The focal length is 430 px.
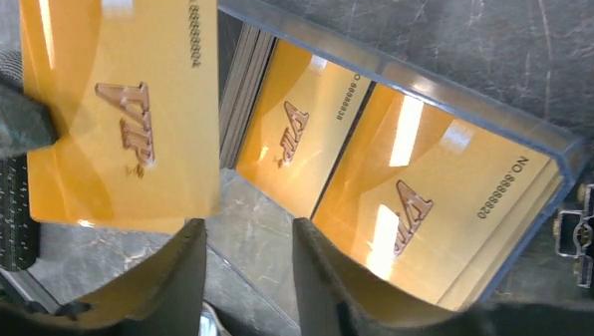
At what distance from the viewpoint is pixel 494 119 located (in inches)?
5.95

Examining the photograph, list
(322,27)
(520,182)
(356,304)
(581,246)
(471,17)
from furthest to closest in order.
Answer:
(322,27), (471,17), (520,182), (581,246), (356,304)

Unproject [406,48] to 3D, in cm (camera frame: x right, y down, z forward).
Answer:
(4.4, -4.9, 18.4)

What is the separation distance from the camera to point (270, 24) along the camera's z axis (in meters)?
0.20

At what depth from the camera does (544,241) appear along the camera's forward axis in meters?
0.16

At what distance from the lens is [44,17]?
0.12 metres

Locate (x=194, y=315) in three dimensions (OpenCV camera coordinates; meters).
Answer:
(-0.027, 0.039, 0.111)

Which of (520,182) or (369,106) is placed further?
(369,106)

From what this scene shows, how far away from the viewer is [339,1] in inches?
7.83

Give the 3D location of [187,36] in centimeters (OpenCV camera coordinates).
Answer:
(-3.2, -3.8, 12.3)

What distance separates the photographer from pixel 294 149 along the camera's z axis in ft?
0.71

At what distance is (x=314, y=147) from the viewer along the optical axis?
0.688 ft

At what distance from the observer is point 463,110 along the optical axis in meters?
0.15

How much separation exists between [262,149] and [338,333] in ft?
0.53

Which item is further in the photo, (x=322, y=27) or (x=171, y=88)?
(x=322, y=27)

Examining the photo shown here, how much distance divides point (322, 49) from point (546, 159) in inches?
3.81

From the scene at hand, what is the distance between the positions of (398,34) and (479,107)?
49 mm

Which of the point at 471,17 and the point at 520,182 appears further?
the point at 471,17

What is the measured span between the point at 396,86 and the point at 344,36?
4.8 centimetres

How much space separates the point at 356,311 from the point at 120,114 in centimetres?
9.5

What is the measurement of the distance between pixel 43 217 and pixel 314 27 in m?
0.14

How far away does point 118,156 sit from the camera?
0.13m

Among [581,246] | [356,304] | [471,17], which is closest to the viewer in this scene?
[356,304]
